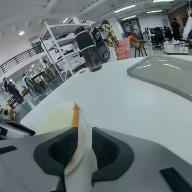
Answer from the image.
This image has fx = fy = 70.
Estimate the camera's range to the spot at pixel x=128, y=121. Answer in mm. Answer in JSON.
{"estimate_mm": 128}
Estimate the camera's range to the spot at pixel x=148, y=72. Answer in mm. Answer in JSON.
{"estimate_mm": 213}
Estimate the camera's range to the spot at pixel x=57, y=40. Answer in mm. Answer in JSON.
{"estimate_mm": 1265}
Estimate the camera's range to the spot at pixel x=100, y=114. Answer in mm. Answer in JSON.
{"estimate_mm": 164}
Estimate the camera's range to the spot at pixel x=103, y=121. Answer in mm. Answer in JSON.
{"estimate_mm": 146}
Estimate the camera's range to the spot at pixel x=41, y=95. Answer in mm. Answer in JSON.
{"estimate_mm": 2235}
